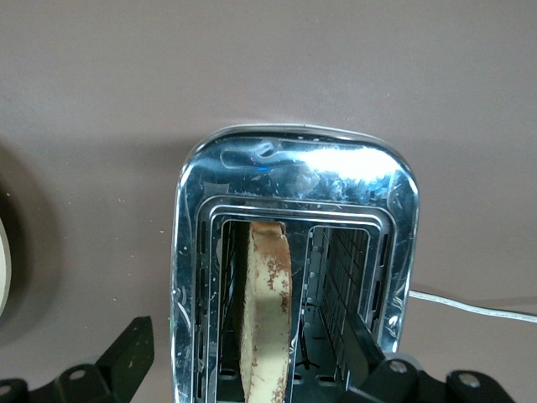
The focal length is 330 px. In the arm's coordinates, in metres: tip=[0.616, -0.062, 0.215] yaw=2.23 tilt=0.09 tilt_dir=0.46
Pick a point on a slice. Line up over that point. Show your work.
Slice: at (265, 325)
Going straight down, the gripper lands at: (249, 318)
Error right in the picture: about 0.008 m
Error up in the picture: about -0.003 m
Picture right, in the arm's axes = (cos(yaw), sin(yaw)) = (cos(2.23), sin(2.23)) = (-0.612, 0.790)
Picture up, in the arm's axes = (-sin(yaw), cos(yaw)) = (-0.790, -0.612)
Move = error right * picture right + error up * picture up = 0.008 * (-0.612, 0.790) + (-0.003) * (-0.790, -0.612) = (-0.003, 0.008) m
Target = tip + move = (0.616, -0.062) + (-0.003, 0.008) = (0.613, -0.054) m
Distance to move = sqrt((-0.003)^2 + 0.008^2) = 0.009 m
Lined up to begin with (within 0.02 m)? 0.009 < 0.02, so yes
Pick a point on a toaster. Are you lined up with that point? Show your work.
Toaster: at (340, 191)
Going straight down, the gripper lands at: (249, 318)
Error right in the picture: about 0.052 m
Error up in the picture: about 0.060 m
Picture right, in the arm's axes = (cos(yaw), sin(yaw)) = (cos(2.23), sin(2.23)) = (-0.612, 0.790)
Picture up, in the arm's axes = (-sin(yaw), cos(yaw)) = (-0.790, -0.612)
Move = error right * picture right + error up * picture up = 0.052 * (-0.612, 0.790) + 0.060 * (-0.790, -0.612) = (-0.079, 0.004) m
Target = tip + move = (0.616, -0.062) + (-0.079, 0.004) = (0.537, -0.058) m
Distance to move = sqrt((-0.079)^2 + 0.004^2) = 0.079 m
Lined up (within 0.02 m)? 0.079 >= 0.02, so no
